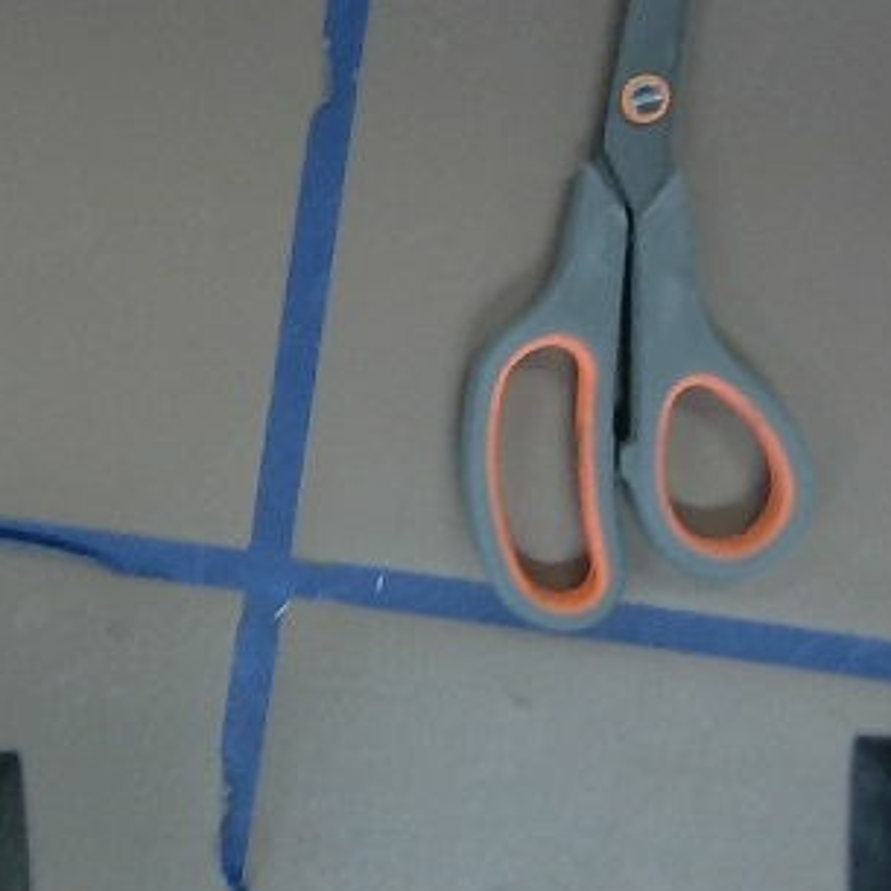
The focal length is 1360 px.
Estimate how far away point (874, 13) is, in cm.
30.4
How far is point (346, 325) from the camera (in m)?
0.31
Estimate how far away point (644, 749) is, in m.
0.32
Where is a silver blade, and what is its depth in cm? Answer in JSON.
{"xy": [635, 153], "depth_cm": 30.0}
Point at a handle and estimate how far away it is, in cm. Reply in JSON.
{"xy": [571, 322], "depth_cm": 30.5}
